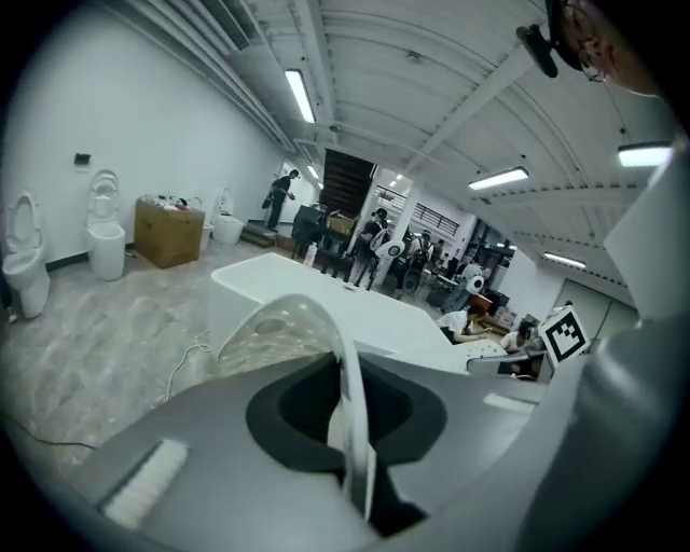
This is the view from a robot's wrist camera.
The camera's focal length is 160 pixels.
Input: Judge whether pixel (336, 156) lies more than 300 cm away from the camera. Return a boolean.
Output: True
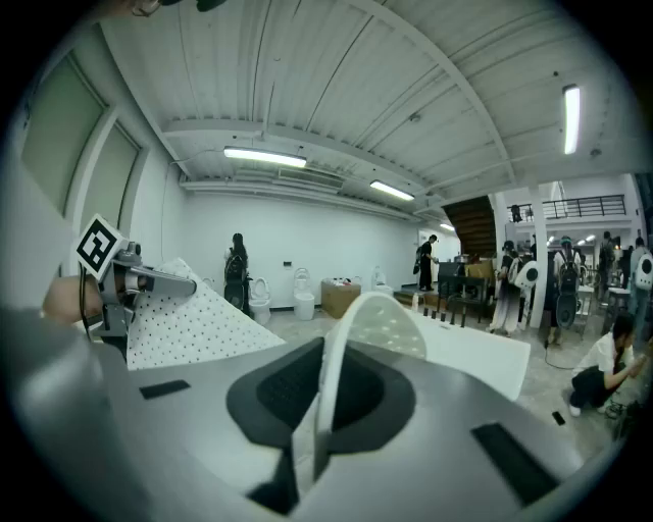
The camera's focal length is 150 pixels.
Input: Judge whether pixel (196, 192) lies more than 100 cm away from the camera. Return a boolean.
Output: True
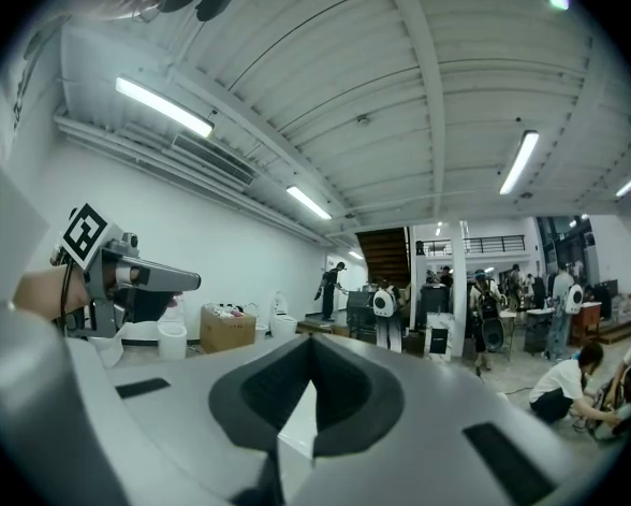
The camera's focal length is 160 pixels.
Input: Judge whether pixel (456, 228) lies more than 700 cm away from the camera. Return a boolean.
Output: False
